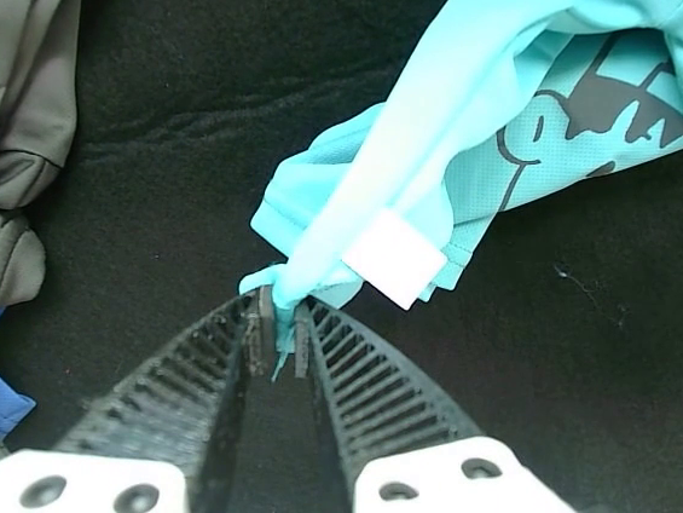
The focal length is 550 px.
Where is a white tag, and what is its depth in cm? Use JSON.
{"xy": [389, 257], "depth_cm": 12.9}
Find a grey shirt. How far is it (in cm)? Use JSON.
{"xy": [4, 115], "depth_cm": 20.5}
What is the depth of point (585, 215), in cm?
21.9
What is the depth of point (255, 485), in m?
0.24
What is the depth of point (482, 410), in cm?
22.9
